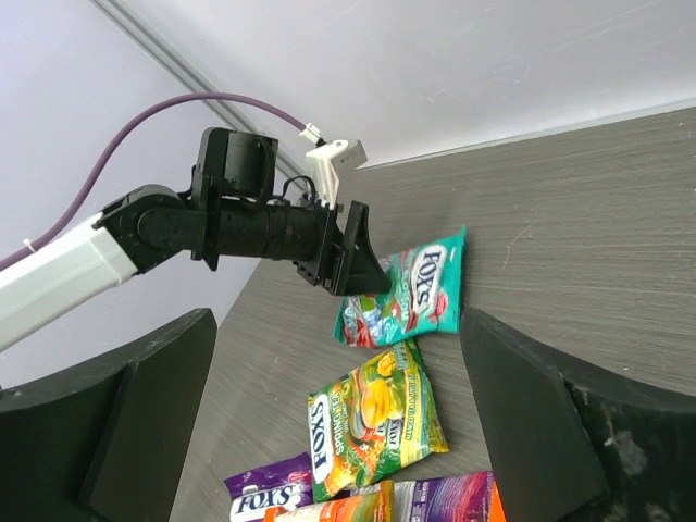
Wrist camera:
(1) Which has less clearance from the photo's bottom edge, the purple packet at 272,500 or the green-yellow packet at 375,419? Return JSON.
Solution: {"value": "the purple packet"}
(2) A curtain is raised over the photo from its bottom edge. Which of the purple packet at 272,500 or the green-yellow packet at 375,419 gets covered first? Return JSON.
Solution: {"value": "the purple packet"}
